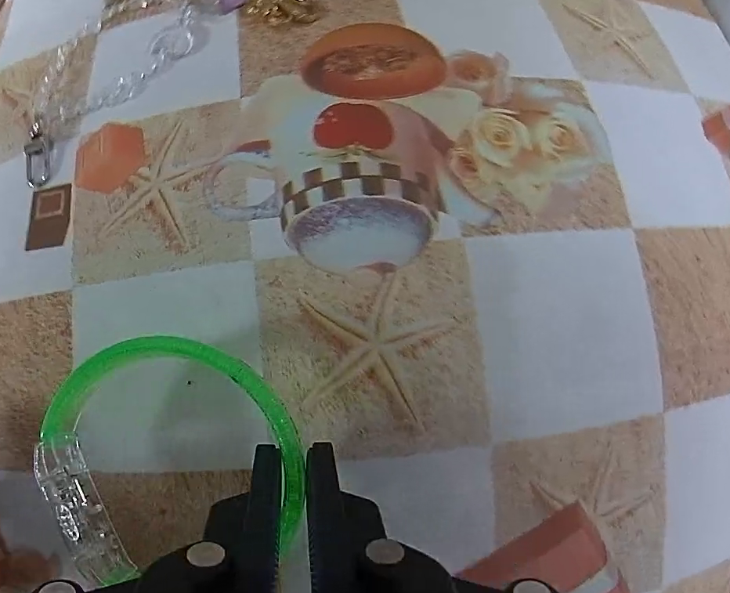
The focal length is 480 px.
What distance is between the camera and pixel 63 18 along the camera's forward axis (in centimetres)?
17.6

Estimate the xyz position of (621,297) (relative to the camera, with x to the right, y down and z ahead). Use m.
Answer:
(0.088, -0.002, 0.148)

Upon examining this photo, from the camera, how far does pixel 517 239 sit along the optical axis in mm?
151

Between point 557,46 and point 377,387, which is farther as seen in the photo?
point 557,46

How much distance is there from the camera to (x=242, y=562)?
6.8cm

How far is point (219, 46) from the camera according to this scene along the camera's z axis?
0.169 meters

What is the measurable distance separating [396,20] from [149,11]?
10.9 cm

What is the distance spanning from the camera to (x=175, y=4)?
17.5cm

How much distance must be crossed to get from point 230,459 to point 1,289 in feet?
0.362

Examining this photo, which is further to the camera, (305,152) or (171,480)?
(305,152)

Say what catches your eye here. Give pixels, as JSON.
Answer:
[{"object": "clear chunky-link chain", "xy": [114, 79]}, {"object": "translucent green bangle", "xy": [177, 369]}]

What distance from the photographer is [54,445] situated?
0.116 metres

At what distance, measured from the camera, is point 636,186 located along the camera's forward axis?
0.158 meters

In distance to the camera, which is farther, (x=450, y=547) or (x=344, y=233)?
(x=344, y=233)

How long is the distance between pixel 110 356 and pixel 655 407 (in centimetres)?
17.2

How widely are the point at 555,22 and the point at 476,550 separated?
0.679 ft

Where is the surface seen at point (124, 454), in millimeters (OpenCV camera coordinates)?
(-75, 49, 133)

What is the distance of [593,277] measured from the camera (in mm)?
149
